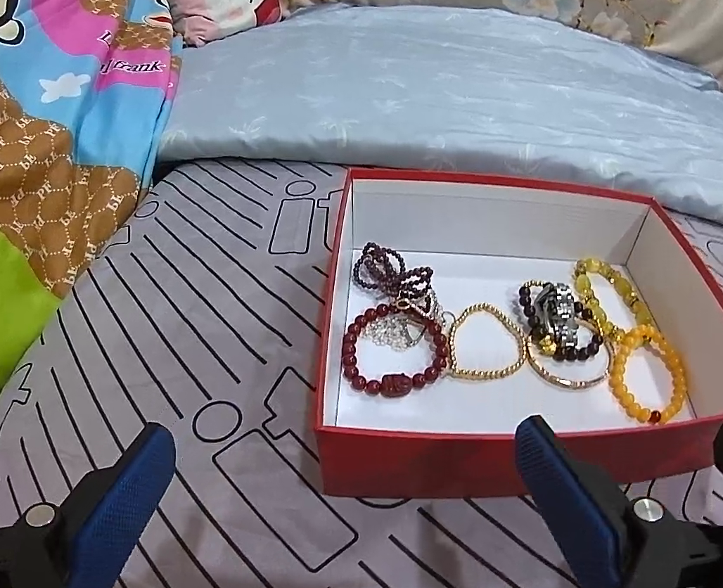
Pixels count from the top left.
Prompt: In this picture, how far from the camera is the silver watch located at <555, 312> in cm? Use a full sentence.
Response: The picture puts the silver watch located at <555, 312> at a depth of 24.8 cm.

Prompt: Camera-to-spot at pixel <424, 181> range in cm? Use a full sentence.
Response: The picture puts the spot at pixel <424, 181> at a depth of 27.0 cm.

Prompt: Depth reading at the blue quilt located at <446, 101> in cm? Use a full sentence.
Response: Seen from the camera, the blue quilt located at <446, 101> lies at a depth of 45.2 cm.

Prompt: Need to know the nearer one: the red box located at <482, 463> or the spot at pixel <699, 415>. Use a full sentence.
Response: In the depth comparison of the red box located at <482, 463> and the spot at pixel <699, 415>, the closer one is the red box located at <482, 463>.

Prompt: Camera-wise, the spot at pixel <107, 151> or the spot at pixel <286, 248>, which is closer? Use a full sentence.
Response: Of the spot at pixel <107, 151> and the spot at pixel <286, 248>, the camera is closer to the spot at pixel <286, 248>.

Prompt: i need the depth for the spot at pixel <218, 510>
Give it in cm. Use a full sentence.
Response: By my estimate, the spot at pixel <218, 510> is 17.4 cm from the camera.

